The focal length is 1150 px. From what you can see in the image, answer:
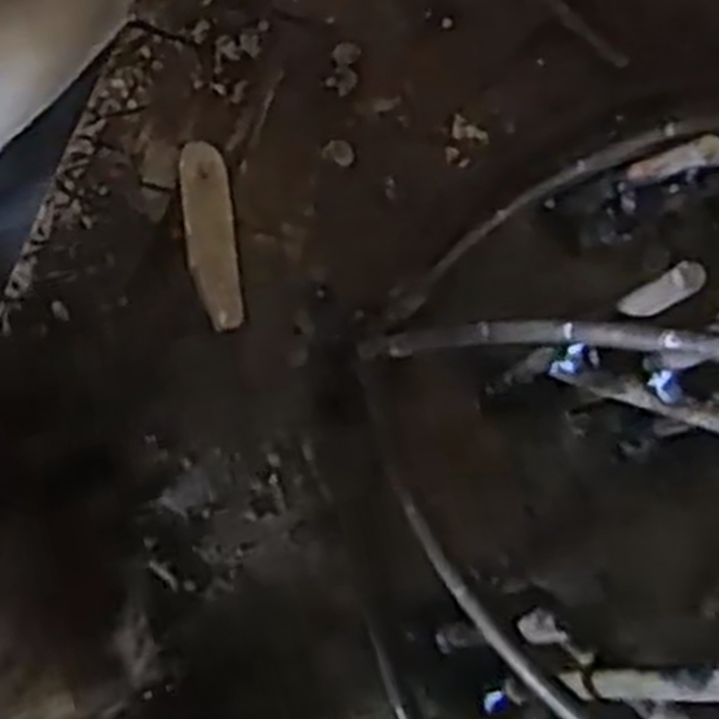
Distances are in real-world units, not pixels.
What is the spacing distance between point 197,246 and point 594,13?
0.122m

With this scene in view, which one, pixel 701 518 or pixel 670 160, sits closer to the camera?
pixel 670 160

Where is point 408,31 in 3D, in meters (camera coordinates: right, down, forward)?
(0.013, -0.088, 0.305)

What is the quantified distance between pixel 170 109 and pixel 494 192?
8.6 centimetres

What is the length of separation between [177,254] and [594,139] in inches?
4.48

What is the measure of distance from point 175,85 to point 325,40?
42 mm

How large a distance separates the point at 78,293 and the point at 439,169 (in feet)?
0.322

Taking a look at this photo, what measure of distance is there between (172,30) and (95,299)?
0.247 ft

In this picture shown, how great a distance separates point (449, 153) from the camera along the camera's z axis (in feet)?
0.987

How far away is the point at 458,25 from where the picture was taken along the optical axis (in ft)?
1.003

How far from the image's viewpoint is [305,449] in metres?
0.284

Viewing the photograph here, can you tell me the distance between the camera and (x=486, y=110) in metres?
0.304

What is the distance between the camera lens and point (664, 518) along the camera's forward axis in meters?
0.295

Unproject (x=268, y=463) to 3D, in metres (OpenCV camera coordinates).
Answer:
(-0.023, 0.024, 0.282)

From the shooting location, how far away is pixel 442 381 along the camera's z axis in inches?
11.49

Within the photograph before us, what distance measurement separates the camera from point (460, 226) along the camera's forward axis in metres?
0.296

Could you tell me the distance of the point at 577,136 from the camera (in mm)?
306

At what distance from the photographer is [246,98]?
295 millimetres

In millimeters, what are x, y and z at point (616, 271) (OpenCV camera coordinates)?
(65, -24, 305)
